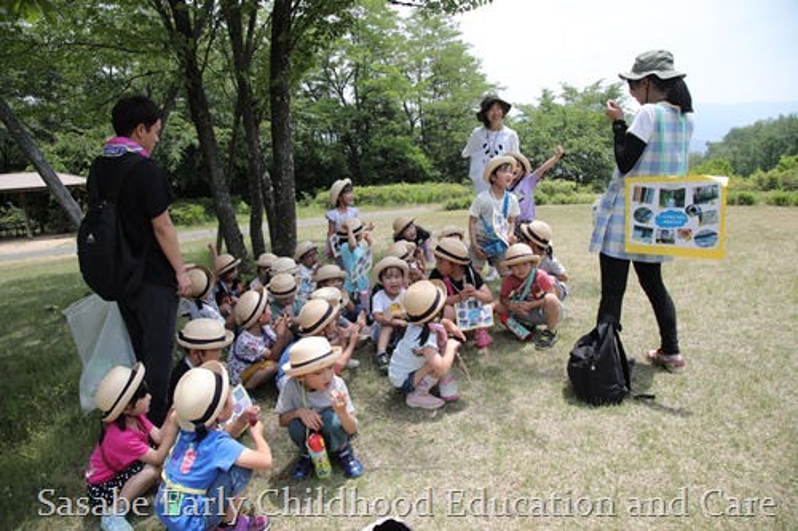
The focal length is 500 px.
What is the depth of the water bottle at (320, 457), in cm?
301.8
